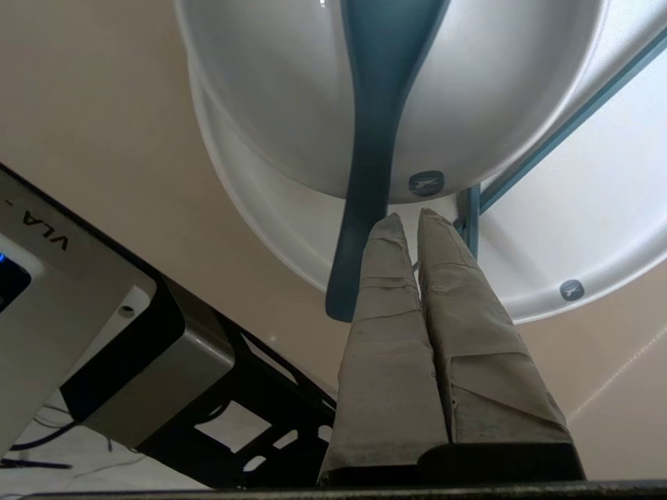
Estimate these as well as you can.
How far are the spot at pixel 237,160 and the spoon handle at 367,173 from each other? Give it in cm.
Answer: about 8.6 cm
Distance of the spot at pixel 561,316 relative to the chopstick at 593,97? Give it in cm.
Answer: about 13.2 cm
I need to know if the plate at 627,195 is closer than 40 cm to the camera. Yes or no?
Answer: yes
